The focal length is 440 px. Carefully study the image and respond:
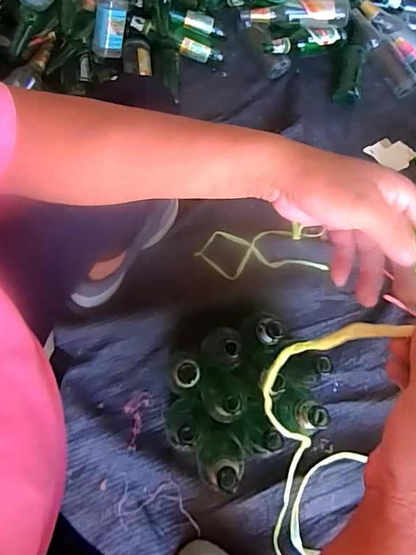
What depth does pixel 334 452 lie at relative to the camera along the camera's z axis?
0.867 m

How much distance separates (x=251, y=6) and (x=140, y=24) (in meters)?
0.281

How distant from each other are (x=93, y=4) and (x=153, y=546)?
1.020 meters

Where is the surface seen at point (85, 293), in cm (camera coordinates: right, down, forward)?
(-22.3, 1.4, 84.6)

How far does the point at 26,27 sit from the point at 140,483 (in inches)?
34.41

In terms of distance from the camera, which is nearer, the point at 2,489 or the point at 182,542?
the point at 2,489

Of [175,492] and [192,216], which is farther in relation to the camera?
[192,216]

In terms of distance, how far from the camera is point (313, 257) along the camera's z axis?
3.032ft

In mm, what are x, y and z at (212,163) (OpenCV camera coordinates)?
(3, -96, 347)

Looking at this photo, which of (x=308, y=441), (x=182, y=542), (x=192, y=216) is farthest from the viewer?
(x=192, y=216)

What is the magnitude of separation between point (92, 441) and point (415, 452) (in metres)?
0.664

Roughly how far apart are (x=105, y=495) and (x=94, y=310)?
300mm

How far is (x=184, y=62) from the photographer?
1.022 m

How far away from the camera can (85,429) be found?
86.3 cm

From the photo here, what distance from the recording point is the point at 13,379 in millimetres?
374

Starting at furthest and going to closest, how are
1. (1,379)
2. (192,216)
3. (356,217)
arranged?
(192,216) > (1,379) > (356,217)

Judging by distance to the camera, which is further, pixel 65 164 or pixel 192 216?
pixel 192 216

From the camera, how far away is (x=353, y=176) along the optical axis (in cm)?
31.7

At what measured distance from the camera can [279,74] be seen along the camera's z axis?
1.012m

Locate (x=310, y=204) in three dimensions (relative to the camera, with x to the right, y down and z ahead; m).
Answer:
(0.078, -0.060, 0.333)

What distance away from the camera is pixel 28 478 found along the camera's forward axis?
0.370 m

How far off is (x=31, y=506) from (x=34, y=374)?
0.089 meters

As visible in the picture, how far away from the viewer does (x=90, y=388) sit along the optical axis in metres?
0.876
